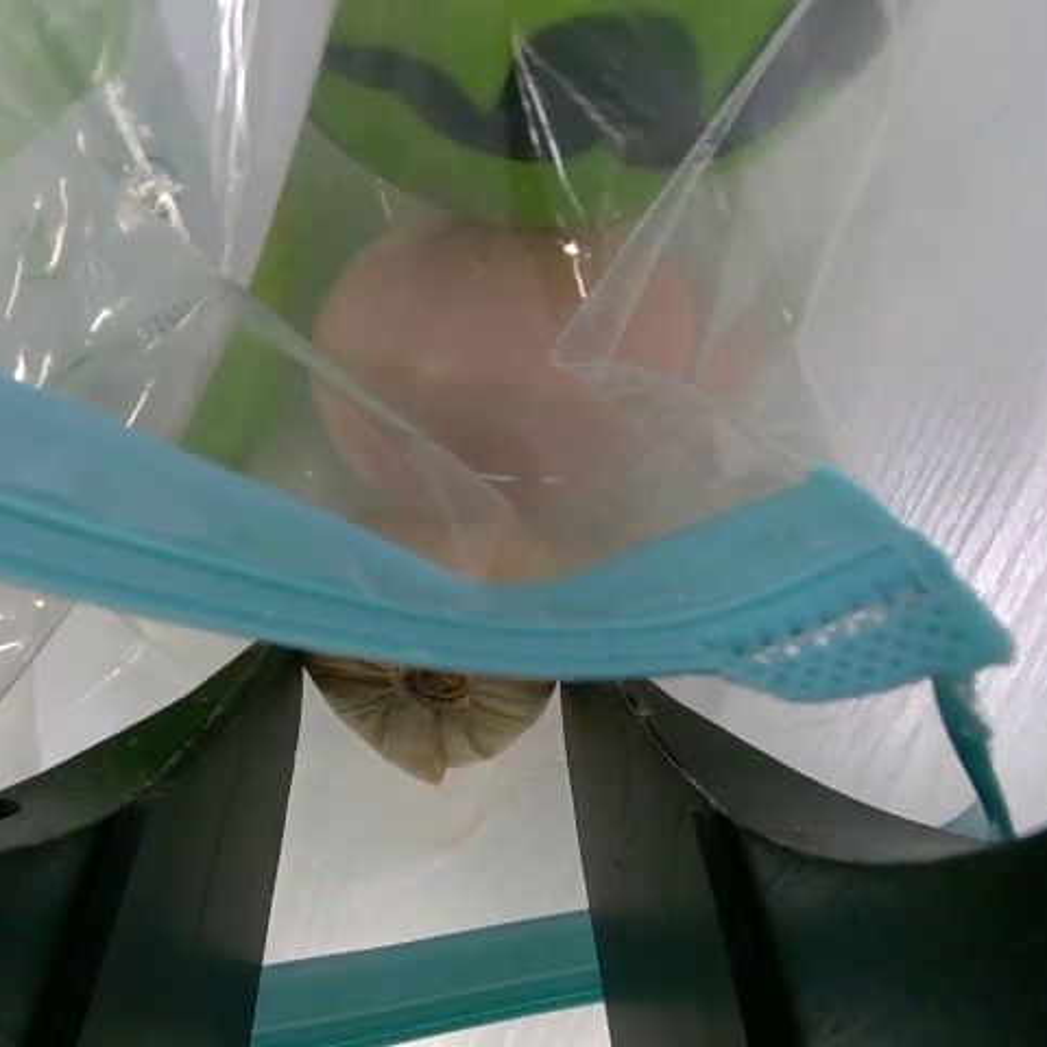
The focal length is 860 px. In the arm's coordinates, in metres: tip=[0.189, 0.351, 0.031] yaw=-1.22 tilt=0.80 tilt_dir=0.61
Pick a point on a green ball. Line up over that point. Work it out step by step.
Green ball: pixel (502, 110)
Spot straight below the gripper: (430, 646)
Gap right in the picture ≈ 0.009 m
Gap up in the picture ≈ 0.092 m
Picture right, in the arm's axes = (cos(yaw), sin(yaw)) = (cos(-1.22), sin(-1.22)) = (0.344, -0.939)
Picture up, in the arm's axes = (-sin(yaw), cos(yaw)) = (0.939, 0.344)
Move = gap right × picture right + gap up × picture up = 0.009 × (0.344, -0.939) + 0.092 × (0.939, 0.344) = (0.089, 0.023) m
Goal = tip + move = (0.189, 0.351) + (0.089, 0.023) = (0.278, 0.374) m
Distance to move = √(0.089² + 0.023²) = 0.092 m
Already lined up (within 0.02 m)? 0.092 ≥ 0.02, so no
